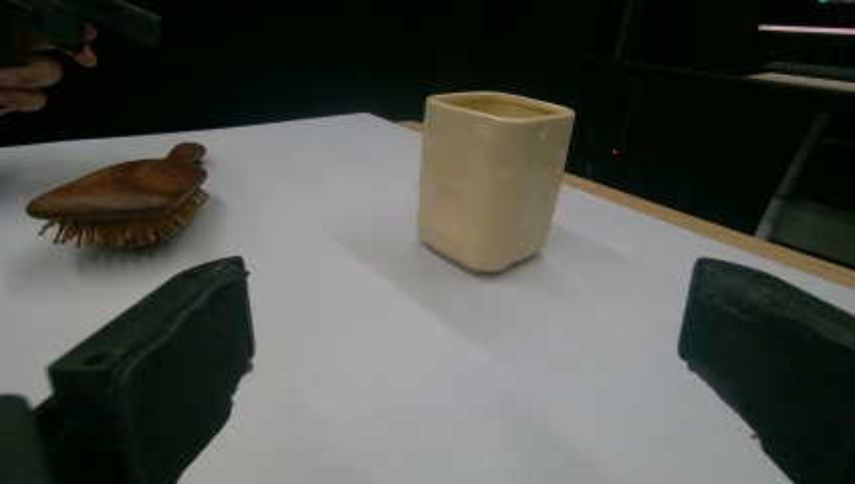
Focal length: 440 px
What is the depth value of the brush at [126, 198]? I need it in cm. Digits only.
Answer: 27.3
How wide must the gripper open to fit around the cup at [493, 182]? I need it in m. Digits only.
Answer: 0.098
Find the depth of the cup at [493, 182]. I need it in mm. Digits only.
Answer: 273
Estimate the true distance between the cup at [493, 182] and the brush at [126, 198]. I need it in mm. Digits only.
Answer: 230
